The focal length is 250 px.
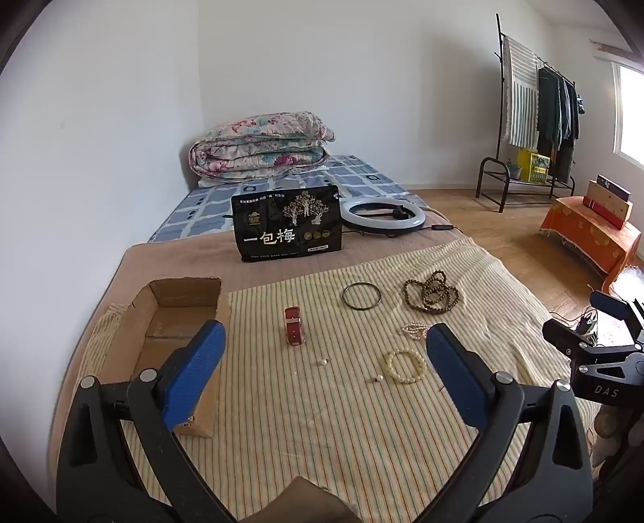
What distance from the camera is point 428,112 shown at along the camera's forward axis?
1.580 m

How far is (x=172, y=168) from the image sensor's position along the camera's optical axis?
36.73 inches

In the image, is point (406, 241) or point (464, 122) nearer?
point (406, 241)

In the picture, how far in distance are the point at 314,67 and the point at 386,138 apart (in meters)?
0.746

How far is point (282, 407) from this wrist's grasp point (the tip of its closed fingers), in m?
0.213

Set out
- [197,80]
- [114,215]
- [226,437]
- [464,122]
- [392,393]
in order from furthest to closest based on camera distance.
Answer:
1. [464,122]
2. [197,80]
3. [114,215]
4. [392,393]
5. [226,437]

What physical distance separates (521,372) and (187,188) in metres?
1.421

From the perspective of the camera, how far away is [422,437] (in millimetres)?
216

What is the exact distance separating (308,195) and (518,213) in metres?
1.908

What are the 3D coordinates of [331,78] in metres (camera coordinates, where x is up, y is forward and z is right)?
(1.184, 1.372, 0.052)

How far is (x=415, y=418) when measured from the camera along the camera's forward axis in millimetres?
240

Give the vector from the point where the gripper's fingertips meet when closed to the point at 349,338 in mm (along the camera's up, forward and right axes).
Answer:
(-93, 227, 40)

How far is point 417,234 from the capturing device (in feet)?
2.043

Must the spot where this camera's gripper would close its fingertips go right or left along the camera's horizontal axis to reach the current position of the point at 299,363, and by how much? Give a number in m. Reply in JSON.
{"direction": "left", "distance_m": 0.033}

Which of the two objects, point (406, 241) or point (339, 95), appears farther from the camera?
point (339, 95)

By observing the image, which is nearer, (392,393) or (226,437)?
(226,437)

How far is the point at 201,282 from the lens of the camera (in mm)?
391

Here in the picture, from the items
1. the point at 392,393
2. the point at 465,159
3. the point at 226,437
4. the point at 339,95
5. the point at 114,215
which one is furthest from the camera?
the point at 465,159

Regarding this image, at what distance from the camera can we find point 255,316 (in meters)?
0.403

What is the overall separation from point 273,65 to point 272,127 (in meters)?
0.664

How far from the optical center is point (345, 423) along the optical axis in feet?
0.805

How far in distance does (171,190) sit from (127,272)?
1.850ft

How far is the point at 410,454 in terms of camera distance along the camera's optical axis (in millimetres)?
200

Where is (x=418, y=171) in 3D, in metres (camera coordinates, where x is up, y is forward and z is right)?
(0.670, 1.847, 0.777)

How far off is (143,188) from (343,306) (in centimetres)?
79.4

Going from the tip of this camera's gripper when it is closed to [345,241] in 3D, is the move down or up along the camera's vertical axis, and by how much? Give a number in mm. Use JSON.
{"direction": "up", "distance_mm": 64}

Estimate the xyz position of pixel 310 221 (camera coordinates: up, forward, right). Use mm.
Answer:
(71, 536, -28)
